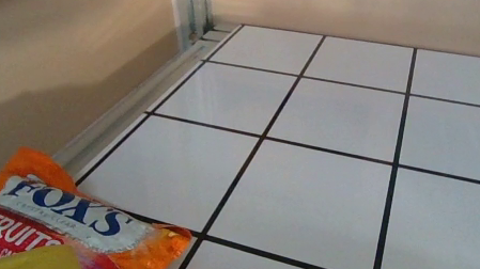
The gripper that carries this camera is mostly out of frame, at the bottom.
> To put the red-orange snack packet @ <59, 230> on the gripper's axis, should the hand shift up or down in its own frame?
down
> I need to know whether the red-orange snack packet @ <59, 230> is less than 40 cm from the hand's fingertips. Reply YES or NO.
YES
